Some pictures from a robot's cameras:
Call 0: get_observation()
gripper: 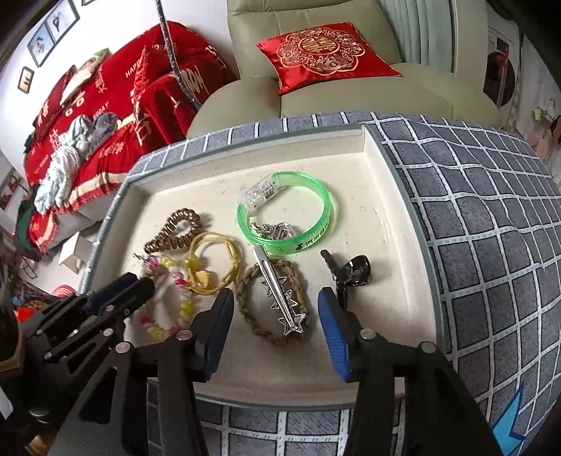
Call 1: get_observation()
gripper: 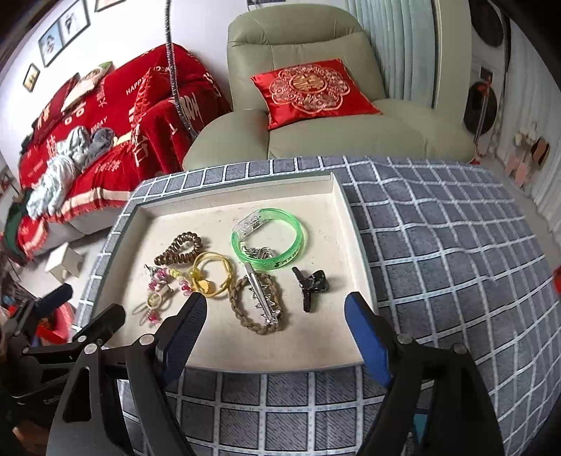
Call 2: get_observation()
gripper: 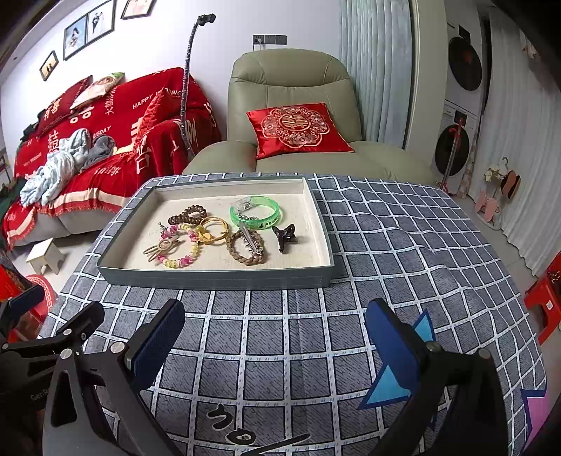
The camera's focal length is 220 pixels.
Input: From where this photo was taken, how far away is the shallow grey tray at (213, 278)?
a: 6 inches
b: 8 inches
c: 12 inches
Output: b
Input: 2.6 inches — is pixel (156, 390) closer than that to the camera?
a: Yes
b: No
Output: b
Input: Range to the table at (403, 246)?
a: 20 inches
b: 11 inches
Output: b
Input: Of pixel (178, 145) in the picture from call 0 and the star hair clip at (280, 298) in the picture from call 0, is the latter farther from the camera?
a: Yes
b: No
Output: b
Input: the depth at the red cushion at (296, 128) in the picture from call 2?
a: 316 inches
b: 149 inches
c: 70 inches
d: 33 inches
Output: d
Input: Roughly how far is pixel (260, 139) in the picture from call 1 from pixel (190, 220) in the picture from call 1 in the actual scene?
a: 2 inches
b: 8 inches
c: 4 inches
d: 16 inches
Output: d
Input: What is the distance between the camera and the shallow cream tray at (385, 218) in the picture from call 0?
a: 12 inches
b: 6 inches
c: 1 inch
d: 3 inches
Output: b
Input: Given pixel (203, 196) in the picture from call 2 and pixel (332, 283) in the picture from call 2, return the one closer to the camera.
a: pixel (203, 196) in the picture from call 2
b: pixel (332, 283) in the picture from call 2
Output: b
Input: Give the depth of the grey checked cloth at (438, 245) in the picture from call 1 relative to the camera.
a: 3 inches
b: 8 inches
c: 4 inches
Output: b
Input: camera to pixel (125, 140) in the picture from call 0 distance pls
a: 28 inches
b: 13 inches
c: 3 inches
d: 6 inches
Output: a
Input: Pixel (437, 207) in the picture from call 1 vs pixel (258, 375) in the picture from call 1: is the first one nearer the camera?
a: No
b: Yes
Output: a
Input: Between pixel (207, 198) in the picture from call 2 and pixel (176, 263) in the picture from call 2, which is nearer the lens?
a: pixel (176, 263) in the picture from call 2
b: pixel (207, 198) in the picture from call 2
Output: a
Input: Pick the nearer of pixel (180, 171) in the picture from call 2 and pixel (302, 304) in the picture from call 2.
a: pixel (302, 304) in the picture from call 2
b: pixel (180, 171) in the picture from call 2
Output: a
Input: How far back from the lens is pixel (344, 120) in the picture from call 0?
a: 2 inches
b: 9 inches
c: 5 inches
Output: b
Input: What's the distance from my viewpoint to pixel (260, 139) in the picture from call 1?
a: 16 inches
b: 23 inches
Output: b
